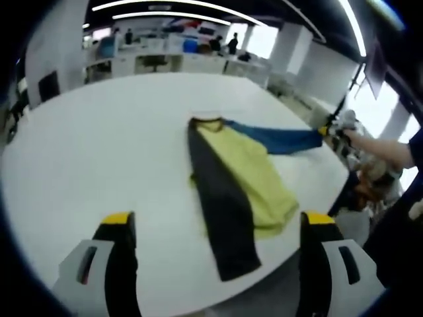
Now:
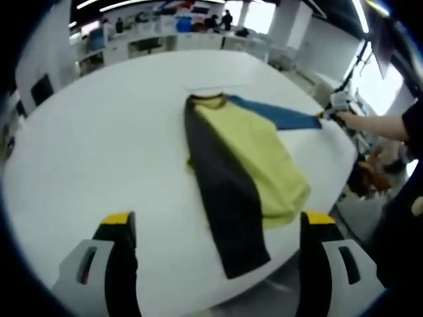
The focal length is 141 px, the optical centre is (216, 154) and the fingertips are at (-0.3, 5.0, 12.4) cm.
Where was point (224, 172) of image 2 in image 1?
[222, 187]
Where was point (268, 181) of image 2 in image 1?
[260, 197]
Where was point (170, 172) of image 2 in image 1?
[174, 185]
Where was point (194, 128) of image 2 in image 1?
[196, 147]
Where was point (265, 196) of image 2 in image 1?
[257, 209]
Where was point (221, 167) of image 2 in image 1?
[219, 183]
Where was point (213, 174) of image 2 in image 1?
[213, 189]
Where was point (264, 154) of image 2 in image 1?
[256, 174]
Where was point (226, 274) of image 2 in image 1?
[221, 277]
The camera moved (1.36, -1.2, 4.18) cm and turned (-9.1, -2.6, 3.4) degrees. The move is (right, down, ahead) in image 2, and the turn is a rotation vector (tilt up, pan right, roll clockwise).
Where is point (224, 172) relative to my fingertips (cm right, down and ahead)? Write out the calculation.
Match in image 1: (222, 187)
Lens distortion: small
With the camera's turn undone = (222, 187) rotated by (9.1, 2.6, -3.4) degrees = (229, 164)
Parallax in y = 164 - 172 = -8 px, too small to triangulate
Estimated depth ≈ 27.0 cm
Right of the camera ≈ 1.4 cm
Down from the camera ≈ 3.3 cm
From the fingertips = (right, down, depth) - fingertips = (1.4, 3.3, 27.0) - (-0.3, 5.0, 12.4) = (1.7, -1.7, 14.6) cm
Between the fingers? no
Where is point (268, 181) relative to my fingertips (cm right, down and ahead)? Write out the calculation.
Match in image 1: (260, 197)
Lens distortion: too large to triangulate
Estimated depth ≈ 27.8 cm
Right of the camera ≈ 10.9 cm
Down from the camera ≈ 5.5 cm
From the fingertips = (right, down, depth) - fingertips = (10.9, 5.5, 27.8) - (-0.3, 5.0, 12.4) = (11.2, 0.5, 15.4) cm
Between the fingers? no
